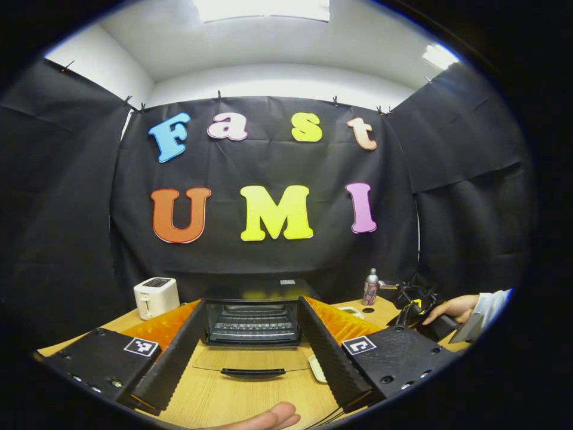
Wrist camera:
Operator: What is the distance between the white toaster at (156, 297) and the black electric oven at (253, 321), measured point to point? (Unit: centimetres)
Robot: 32.4 centimeters
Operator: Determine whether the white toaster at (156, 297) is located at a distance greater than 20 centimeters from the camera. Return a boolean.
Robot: True
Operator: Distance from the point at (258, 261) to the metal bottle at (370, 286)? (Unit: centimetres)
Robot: 47.9 centimeters
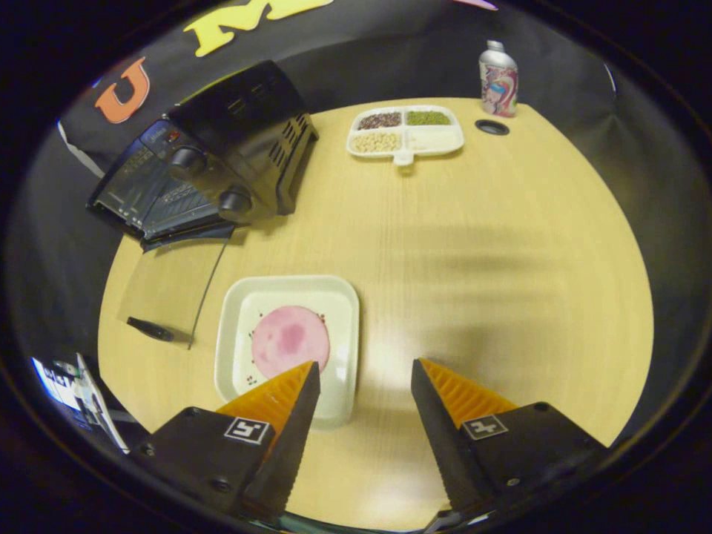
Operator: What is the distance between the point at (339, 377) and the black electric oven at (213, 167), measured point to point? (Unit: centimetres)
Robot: 24.0 centimeters
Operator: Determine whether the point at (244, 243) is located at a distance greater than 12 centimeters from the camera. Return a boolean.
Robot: True
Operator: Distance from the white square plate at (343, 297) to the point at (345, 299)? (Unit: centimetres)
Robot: 0.3 centimeters
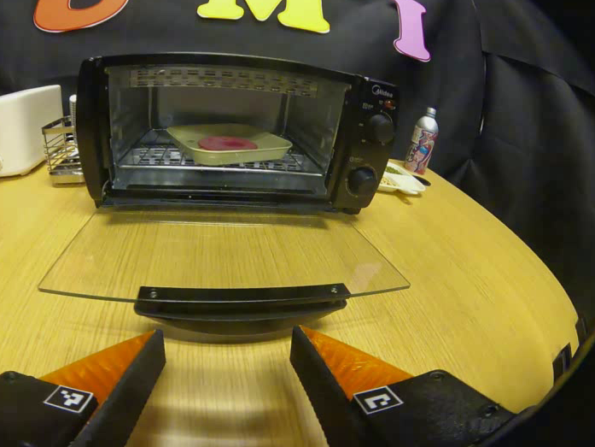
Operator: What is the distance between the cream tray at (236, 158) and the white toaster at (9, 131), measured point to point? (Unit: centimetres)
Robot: 34.7 centimeters
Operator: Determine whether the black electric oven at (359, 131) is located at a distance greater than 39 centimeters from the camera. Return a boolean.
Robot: False
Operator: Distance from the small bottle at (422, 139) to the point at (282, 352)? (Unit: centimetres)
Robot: 56.4 centimeters
